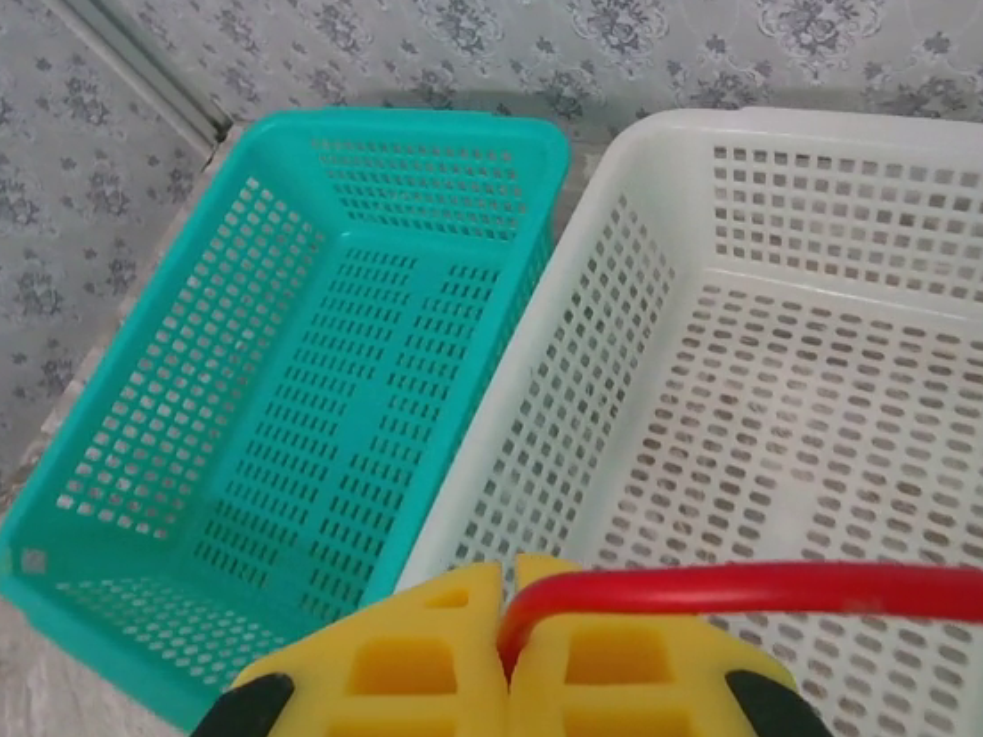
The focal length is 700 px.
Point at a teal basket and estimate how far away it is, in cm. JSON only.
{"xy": [234, 490], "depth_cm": 48.4}
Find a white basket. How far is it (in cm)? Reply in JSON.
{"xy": [788, 344], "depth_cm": 38.9}
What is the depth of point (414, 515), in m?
0.31
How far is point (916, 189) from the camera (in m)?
0.33
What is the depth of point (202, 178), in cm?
69.7
